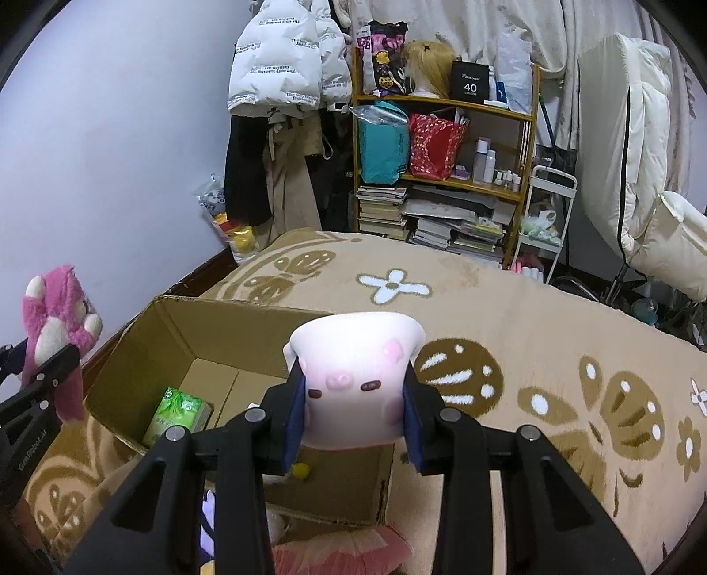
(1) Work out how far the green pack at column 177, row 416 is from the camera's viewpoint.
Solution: around 0.206 meters
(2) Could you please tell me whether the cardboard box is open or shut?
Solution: The cardboard box is open.
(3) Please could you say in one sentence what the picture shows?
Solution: The picture shows a black and blue gripper holding a pale pink object with an animal face over a box on a bed in a cluttered bedroom.
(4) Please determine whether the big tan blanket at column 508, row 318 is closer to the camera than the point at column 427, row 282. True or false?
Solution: true
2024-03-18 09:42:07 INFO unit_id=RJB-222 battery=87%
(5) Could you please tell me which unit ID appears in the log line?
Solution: The unit ID in the log line is RJB-222.
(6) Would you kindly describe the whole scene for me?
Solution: This is a bedroom with a bed covered by a tan blanket patterned with brown and white flowers and butterflies. A cardboard box with a few items in it sits on the bed, and a dark gripper holds a pale pink object with a small animal face above it. Behind the bed are a crowded shelf, hanging clothes including a white puffer jacket, and light curtains.
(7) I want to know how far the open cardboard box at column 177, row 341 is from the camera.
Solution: around 0.266 meters
